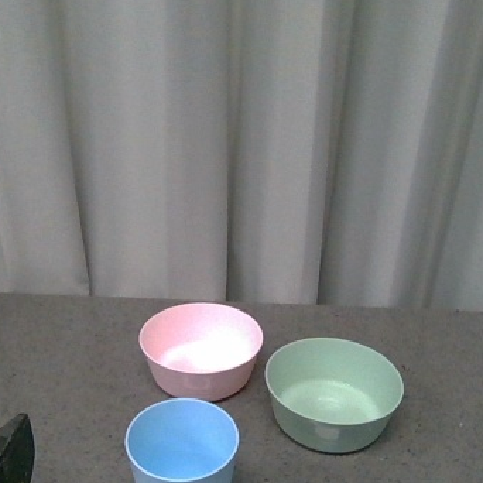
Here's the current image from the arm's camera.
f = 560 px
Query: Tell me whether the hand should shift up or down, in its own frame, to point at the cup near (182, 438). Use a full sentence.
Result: In gripper coordinates, pointing straight at the cup near (182, 438) requires the gripper to move down.
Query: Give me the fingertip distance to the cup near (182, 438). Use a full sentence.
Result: Measured from the fingertips, the cup near (182, 438) is 0.337 metres away.
